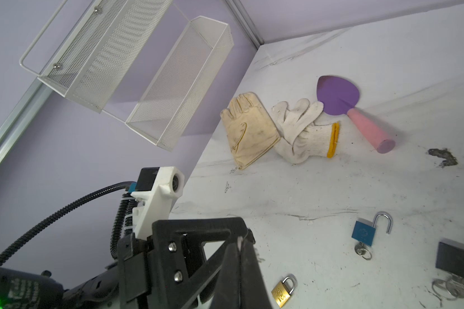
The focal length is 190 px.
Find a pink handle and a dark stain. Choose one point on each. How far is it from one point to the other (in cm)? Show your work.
Pink handle: at (378, 138), depth: about 28.3 cm
Dark stain: at (440, 153), depth: about 26.2 cm
Gap across the image: about 7.3 cm
Depth gap = 28.3 - 26.2 = 2.1 cm
Straight-line distance = sqrt(gap across the image^2 + depth gap^2) = sqrt(7.3^2 + 2.1^2) = 7.6 cm
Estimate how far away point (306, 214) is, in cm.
33.7
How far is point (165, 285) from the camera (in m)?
0.134
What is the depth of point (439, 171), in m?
0.255
